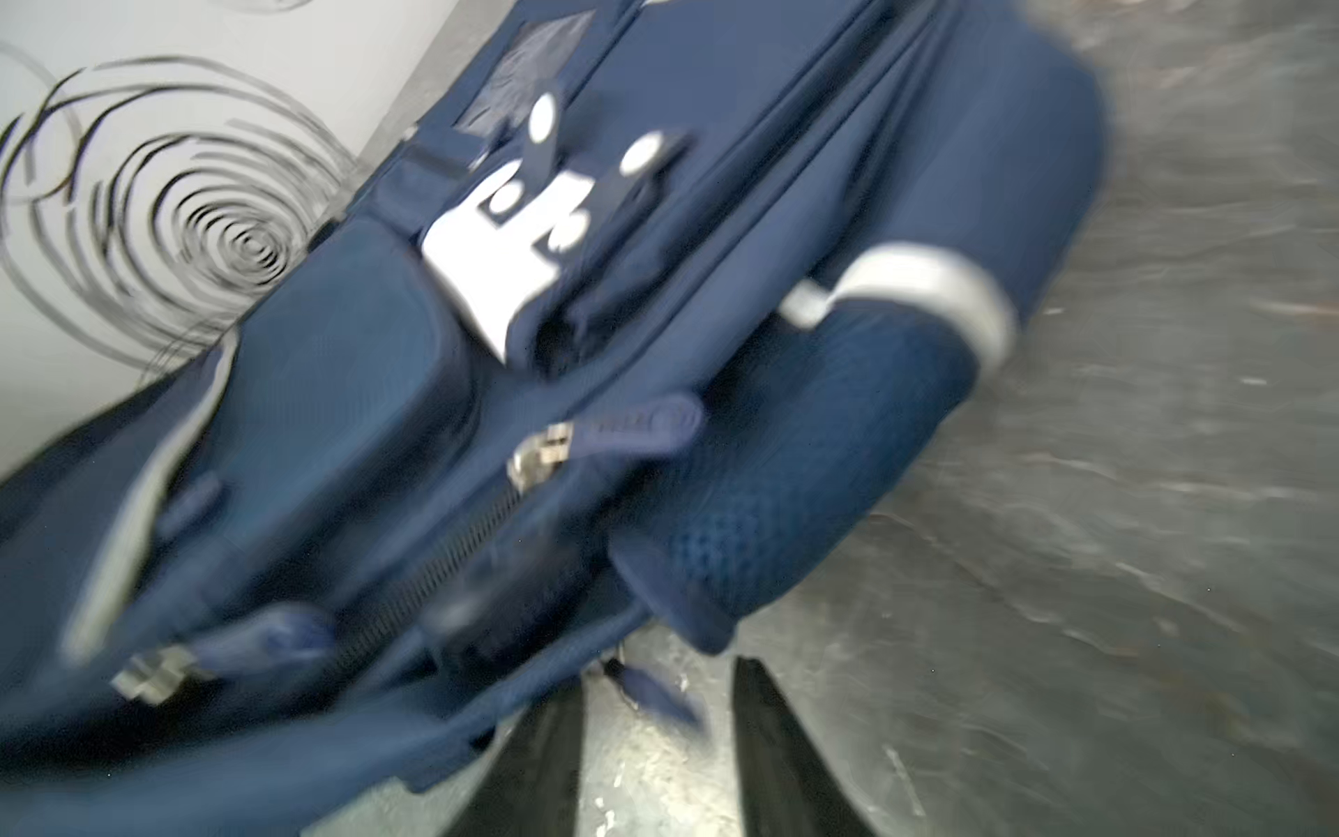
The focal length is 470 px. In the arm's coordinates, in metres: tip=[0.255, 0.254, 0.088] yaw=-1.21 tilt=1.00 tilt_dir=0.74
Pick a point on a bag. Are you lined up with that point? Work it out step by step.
Bag: pixel (230, 643)
Going straight down, the gripper lands at: (768, 667)
Error right in the picture ≈ -0.092 m
Error up in the picture ≈ 0.007 m
Picture right, in the arm's axes = (cos(yaw), sin(yaw)) = (cos(-1.21), sin(-1.21)) = (0.353, -0.936)
Picture up, in the arm's axes = (-sin(yaw), cos(yaw)) = (0.936, 0.353)
Move = error right * picture right + error up * picture up = -0.092 * (0.353, -0.936) + 0.007 * (0.936, 0.353) = (-0.026, 0.089) m
Goal = tip + move = (0.255, 0.254) + (-0.026, 0.089) = (0.229, 0.343) m
Length of the move = sqrt((-0.026)^2 + 0.089^2) = 0.093 m
Lined up (within 0.02 m)? 0.093 >= 0.02, so no
